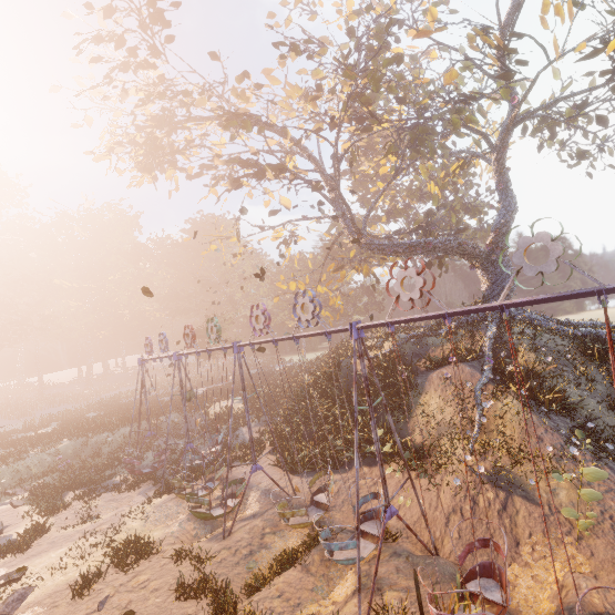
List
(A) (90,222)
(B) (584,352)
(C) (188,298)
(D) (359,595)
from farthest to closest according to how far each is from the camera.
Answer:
(A) (90,222) > (C) (188,298) > (B) (584,352) > (D) (359,595)

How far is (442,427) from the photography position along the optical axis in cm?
1458

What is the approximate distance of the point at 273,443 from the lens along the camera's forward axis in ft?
65.2

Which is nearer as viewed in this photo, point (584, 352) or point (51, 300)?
point (584, 352)

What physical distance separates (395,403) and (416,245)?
960cm

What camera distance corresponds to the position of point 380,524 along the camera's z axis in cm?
1011

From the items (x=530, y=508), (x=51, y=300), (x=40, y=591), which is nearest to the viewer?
(x=530, y=508)

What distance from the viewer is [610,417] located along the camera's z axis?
12419mm

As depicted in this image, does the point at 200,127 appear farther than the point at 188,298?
No

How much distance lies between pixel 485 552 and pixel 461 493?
165cm

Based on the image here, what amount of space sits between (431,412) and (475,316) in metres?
7.89

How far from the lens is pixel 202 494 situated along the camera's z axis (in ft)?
51.1

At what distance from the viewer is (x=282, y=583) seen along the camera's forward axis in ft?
31.0

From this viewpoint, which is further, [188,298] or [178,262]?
[178,262]

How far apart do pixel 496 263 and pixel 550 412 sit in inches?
409

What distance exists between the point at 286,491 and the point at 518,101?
76.9 ft

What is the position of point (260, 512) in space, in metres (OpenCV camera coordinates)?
(-1.72, 7.72, 13.86)

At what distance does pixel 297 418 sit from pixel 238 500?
6346mm

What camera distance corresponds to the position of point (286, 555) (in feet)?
35.8

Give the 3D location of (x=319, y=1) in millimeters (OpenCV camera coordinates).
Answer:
(830, -19985, 22266)

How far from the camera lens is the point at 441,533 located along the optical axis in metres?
10.7

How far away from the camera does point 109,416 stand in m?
35.6

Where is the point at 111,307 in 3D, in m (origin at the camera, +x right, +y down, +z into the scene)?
(-36.94, -0.17, 68.77)
